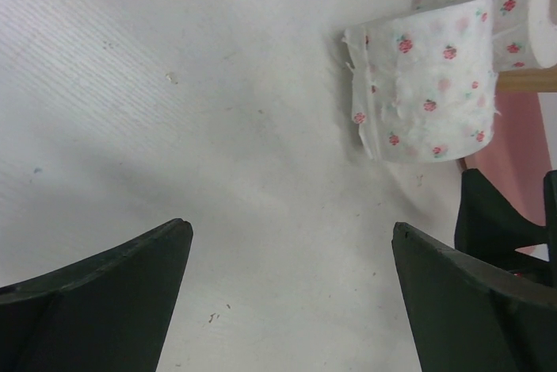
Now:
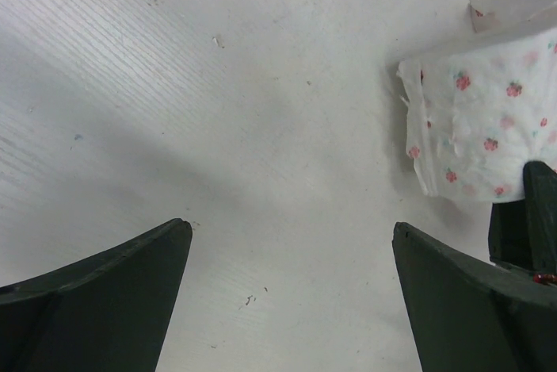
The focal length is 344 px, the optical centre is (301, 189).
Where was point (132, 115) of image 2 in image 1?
[90, 148]
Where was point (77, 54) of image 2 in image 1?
[35, 94]
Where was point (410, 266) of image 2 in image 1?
on the gripper
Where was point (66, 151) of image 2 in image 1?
[25, 183]
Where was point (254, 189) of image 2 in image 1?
[212, 211]
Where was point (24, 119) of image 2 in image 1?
out of view
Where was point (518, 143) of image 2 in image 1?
moved
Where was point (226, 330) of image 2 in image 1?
[191, 348]
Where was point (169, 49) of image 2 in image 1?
[125, 87]
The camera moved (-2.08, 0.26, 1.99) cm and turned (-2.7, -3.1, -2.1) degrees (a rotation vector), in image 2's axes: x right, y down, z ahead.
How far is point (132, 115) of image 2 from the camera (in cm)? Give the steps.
Same point in image 1: (90, 148)
Lens distortion: small
With the camera's turn undone = (90, 148) rotated by (2.7, 3.1, 2.1) degrees = (115, 126)
Parallax in x = 115 - 132 = -17 px
Pixels from centre = 115 - 301 = -186 px
Depth = (focal length × move right - pixels from centre × move ahead) / parallax = (344 × (-2.08) - (-186) × 1.99) / (-17) = (-715.52 - (-370.14)) / (-17) = -345.38 / (-17) = 20.3 cm
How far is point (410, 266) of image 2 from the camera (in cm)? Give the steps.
Same point in image 1: it moves with the camera, so can't triangulate
Estimated depth ≈ 12.5 cm
